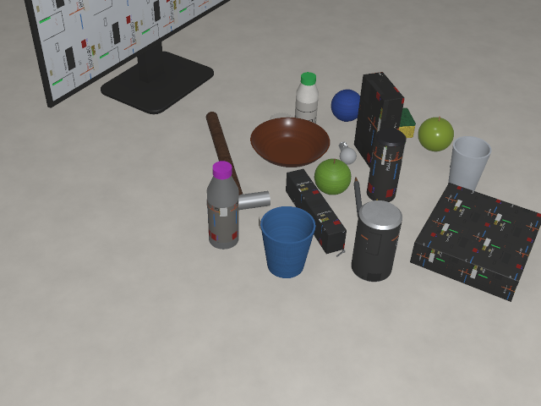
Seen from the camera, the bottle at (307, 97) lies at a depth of 1.3 meters.
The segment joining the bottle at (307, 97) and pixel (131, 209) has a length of 0.4 meters.
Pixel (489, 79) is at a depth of 1.6 meters.
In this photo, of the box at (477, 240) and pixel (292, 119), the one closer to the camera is the box at (477, 240).
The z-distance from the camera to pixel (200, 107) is 1.5 meters.
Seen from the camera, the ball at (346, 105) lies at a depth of 1.4 meters.
